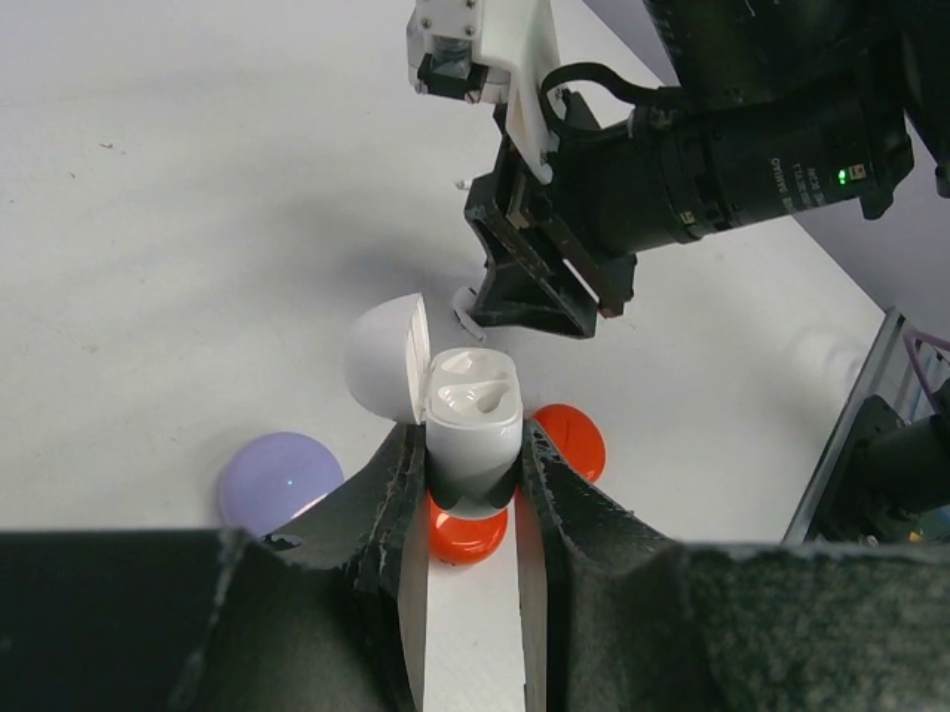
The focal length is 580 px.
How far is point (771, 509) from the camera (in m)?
0.389
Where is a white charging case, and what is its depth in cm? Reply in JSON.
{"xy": [463, 392], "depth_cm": 12.8}
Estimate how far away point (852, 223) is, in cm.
66.5
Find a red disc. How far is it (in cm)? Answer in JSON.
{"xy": [572, 430], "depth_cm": 31.6}
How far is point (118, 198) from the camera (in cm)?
28.3
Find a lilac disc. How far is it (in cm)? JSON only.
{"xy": [282, 473], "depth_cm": 23.3}
